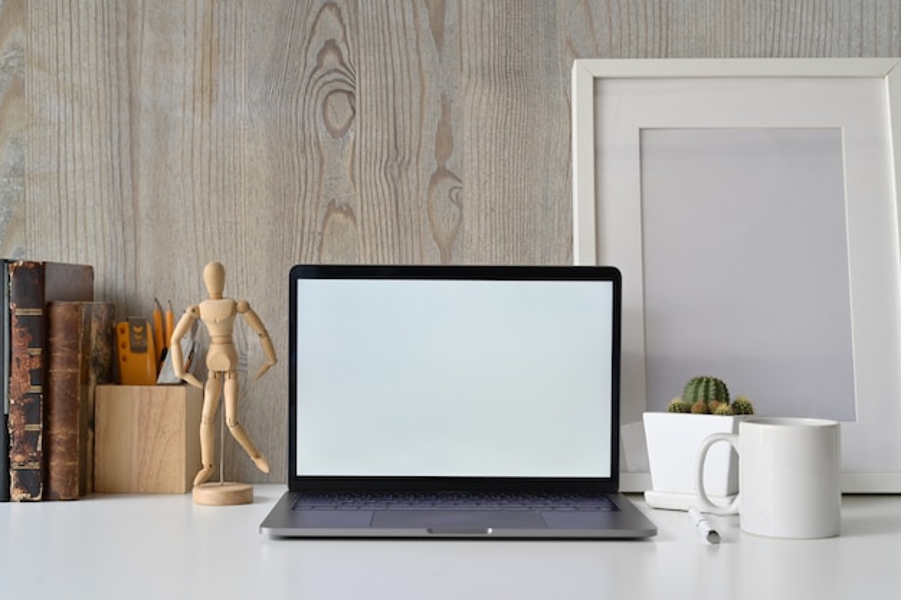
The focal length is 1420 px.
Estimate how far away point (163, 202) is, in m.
1.42
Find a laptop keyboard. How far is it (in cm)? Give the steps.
Location: (455, 502)
Edge pixels: (297, 502), (616, 505)
Size in pixels = sqrt((616 - 297)^2 + (505 - 502)^2) = 319 px
Real size: about 28.2 cm
Distance from the camera = focal length * real size / size in pixels = 1420 * 28.2 / 319 = 125.5 cm
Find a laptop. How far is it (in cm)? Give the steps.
Location: (454, 403)
Edge pixels: (290, 400), (618, 406)
Size in pixels = sqrt((618 - 290)^2 + (406 - 400)^2) = 328 px
Real size: about 30.2 cm
Distance from the camera = focal length * real size / size in pixels = 1420 * 30.2 / 328 = 130.7 cm
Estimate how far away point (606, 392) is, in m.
1.31
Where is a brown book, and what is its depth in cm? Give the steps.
Location: (33, 364)
Edge pixels: (19, 500), (45, 264)
Size in pixels = sqrt((45 - 19)^2 + (500 - 264)^2) = 237 px
Real size: about 21.6 cm
Distance from the camera = focal length * real size / size in pixels = 1420 * 21.6 / 237 = 129.4 cm
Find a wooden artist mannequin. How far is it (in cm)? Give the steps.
Location: (219, 366)
Edge pixels: (213, 262), (251, 492)
Size in pixels = sqrt((251 - 213)^2 + (492 - 262)^2) = 233 px
Real size: about 21.6 cm
Distance from the camera = focal length * real size / size in pixels = 1420 * 21.6 / 233 = 131.6 cm
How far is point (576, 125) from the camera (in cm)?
140.9
